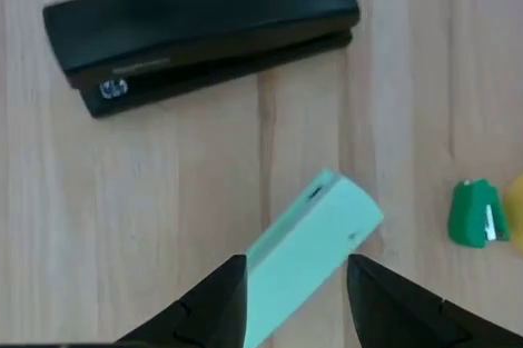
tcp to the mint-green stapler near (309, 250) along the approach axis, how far approximately 47 mm
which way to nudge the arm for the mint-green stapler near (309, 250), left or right right
